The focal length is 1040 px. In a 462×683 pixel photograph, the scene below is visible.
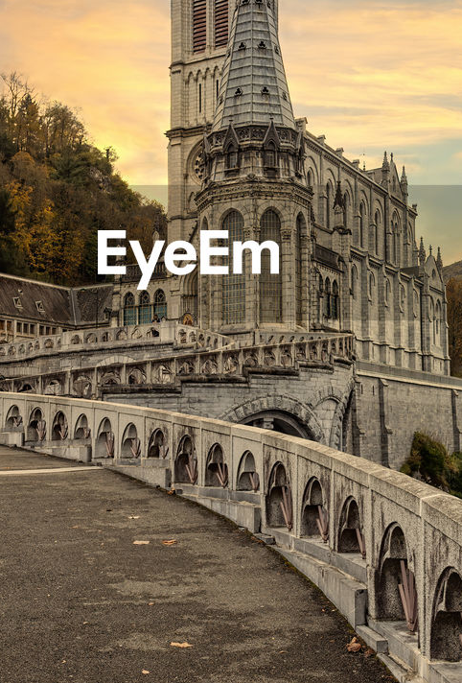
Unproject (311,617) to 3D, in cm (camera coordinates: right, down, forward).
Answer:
(54, 186, 732)

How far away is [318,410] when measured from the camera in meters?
37.5

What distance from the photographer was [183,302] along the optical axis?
74.5 meters

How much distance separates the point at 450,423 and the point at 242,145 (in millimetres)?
23284

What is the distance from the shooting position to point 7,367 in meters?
45.8

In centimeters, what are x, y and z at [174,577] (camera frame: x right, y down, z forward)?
(-45, 186, 846)

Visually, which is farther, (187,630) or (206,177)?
(206,177)

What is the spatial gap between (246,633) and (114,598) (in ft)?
4.08

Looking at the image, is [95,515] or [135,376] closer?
[95,515]

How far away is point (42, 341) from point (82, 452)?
32.2 m

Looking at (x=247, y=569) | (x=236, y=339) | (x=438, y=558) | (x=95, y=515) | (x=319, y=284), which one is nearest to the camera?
(x=438, y=558)

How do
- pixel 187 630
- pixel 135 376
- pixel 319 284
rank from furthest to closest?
pixel 319 284 > pixel 135 376 > pixel 187 630

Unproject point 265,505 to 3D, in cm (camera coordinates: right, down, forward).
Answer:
(31, 151, 988)

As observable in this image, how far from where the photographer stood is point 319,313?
211ft

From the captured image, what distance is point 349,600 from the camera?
7.10m

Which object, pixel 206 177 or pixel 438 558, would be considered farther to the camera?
pixel 206 177

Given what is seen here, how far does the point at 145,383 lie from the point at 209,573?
19074 millimetres

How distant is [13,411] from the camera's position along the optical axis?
2048 cm

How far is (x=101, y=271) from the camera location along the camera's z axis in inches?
2511

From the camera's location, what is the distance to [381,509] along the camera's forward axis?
21.3 feet

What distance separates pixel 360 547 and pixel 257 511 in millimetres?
2653

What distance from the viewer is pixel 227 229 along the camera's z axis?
5131cm

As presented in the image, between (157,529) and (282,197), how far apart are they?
137ft
